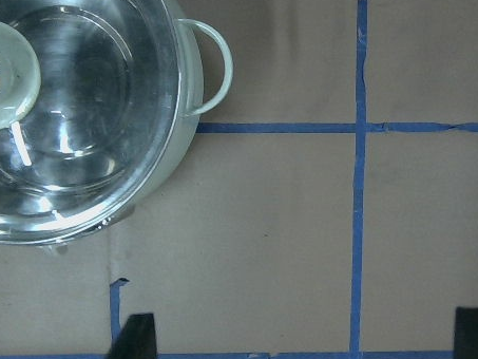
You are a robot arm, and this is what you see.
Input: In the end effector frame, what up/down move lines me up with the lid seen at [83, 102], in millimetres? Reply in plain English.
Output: Move 64mm up.
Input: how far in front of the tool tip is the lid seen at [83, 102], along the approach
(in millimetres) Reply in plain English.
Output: About 282mm along the axis.
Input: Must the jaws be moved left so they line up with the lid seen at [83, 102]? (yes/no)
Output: Yes.
